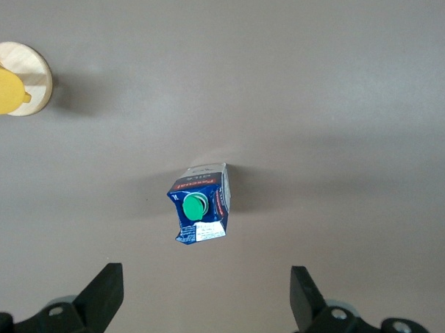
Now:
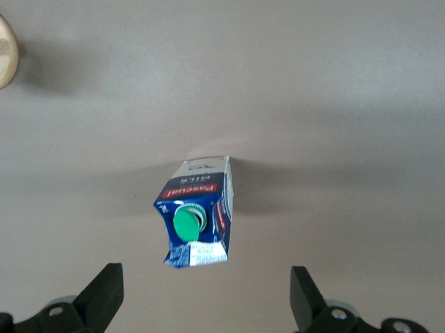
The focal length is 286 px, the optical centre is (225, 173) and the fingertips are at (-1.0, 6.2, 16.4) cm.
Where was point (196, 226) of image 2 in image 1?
[201, 208]
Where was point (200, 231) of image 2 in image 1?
[203, 213]
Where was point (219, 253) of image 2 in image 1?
[219, 230]
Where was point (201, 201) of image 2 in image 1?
[204, 190]
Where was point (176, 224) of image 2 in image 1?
[185, 208]
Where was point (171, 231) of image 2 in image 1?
[180, 214]
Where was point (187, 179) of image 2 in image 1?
[192, 178]
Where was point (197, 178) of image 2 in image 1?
[200, 176]
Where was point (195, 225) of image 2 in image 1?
[200, 207]
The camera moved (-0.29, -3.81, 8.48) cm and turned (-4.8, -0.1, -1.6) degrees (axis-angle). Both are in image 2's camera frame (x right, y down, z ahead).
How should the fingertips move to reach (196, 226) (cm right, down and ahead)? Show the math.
Same point in image 1: (201, 208)
Lens distortion: small
Corrected for the turn = (201, 208) rotated by (4.8, 0.1, 1.6) degrees = (201, 183)
Parallax in y = 183 - 226 = -43 px
Pixels from centre = 183 - 173 = 10 px
Depth = (focal length * move down - pixels from centre * move ahead) / parallax = (286 * (-3.81) - 10 * 8.48) / (-43) = (-1089.66 - 84.8) / (-43) = -1174.46 / (-43) = 27.3 cm
Right of the camera = (x - centre x) * depth / focal length = (196 - 225) * 27.3 / 286 = -2.8 cm
Down from the camera = (y - centre y) * depth / focal length = (226 - 173) * 27.3 / 286 = 5.1 cm
Offset = (right, down, depth) - fingertips = (-2.8, 5.1, 27.3) - (-1.0, 6.2, 16.4) = (-1.8, -1.1, 10.9) cm
Between the fingers? no
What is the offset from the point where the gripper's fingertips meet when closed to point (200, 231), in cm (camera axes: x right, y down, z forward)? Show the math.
Same point in image 1: (203, 213)
Lens distortion: small
Corrected for the turn = (203, 213) rotated by (4.8, 0.1, 1.6) degrees = (203, 188)
Parallax in y = 188 - 231 = -43 px
Pixels from centre = 188 - 173 = 15 px
Depth = (focal length * move down - pixels from centre * move ahead) / parallax = (286 * (-3.81) - 15 * 8.48) / (-43) = (-1089.66 - 127.2) / (-43) = -1216.86 / (-43) = 28.3 cm
Right of the camera = (x - centre x) * depth / focal length = (200 - 225) * 28.3 / 286 = -2.5 cm
Down from the camera = (y - centre y) * depth / focal length = (231 - 173) * 28.3 / 286 = 5.7 cm
Offset = (right, down, depth) - fingertips = (-2.5, 5.7, 28.3) - (-1.0, 6.2, 16.4) = (-1.5, -0.5, 11.9) cm
Between the fingers? no
